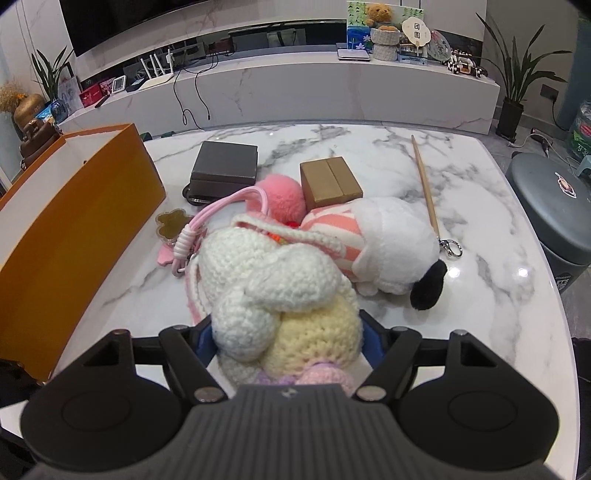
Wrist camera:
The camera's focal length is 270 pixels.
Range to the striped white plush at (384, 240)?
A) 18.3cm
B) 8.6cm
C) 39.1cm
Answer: A
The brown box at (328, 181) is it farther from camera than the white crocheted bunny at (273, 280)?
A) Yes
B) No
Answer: A
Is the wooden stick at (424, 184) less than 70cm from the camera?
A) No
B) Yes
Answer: B
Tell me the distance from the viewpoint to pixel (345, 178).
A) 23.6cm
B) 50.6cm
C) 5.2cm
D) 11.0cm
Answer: A
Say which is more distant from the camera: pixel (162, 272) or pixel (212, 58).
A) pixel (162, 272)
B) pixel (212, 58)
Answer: B
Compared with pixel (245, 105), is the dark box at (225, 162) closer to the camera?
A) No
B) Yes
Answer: B
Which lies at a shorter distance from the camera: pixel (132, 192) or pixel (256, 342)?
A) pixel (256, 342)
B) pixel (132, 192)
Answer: A
